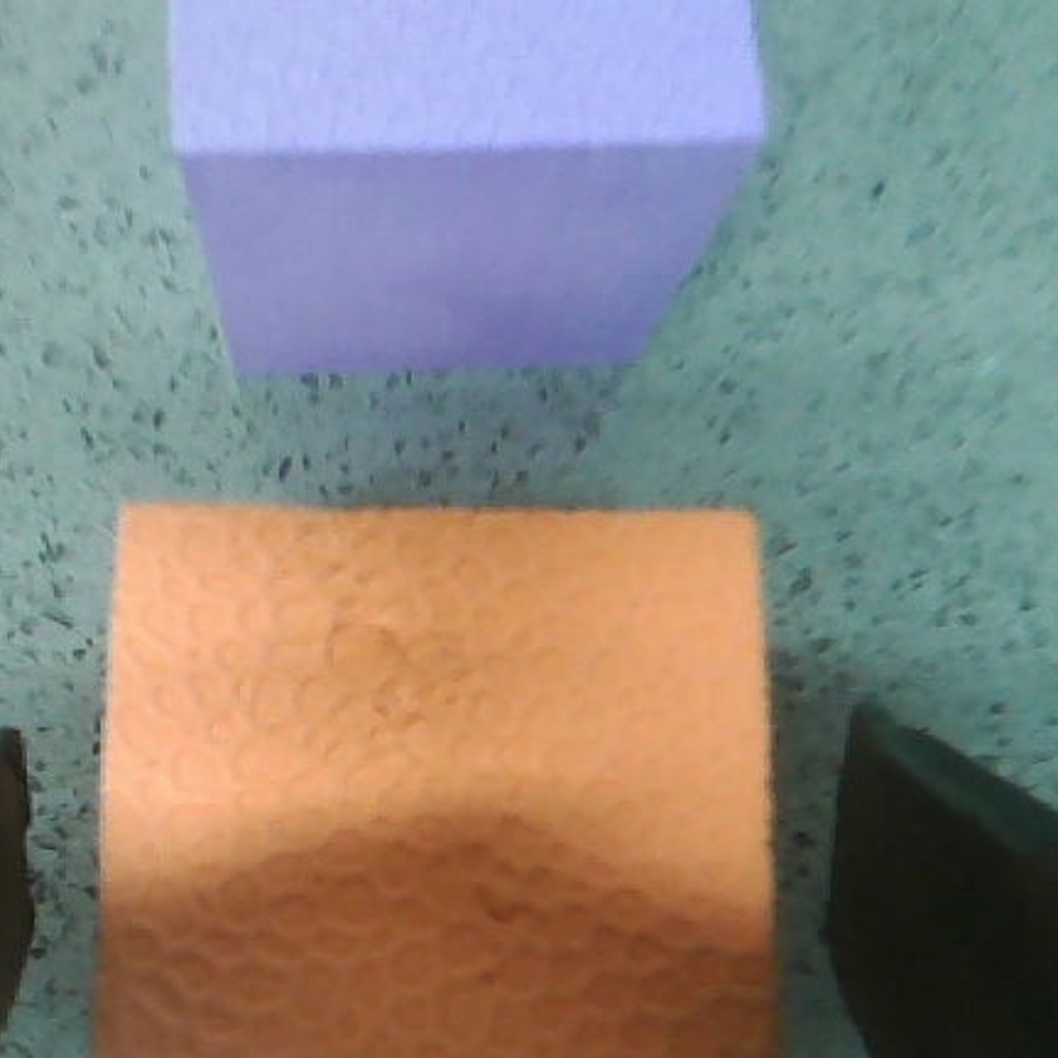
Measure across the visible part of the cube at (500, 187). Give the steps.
True size ≈ 6.0 cm
Opposite edges: (187, 187), (735, 187)
Size in pixels = 735 - 187 = 548 px
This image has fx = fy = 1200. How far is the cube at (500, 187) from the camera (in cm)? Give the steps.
Depth = focal length · true size / size in pixels = 1200 · 6.0 / 548 = 13.1 cm
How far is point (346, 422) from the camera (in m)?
0.179
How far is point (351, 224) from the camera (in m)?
0.136
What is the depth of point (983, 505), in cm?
18.0
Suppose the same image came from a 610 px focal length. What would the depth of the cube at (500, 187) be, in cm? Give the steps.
Depth = focal length · true size / size in pixels = 610 · 6.0 / 548 = 6.7 cm
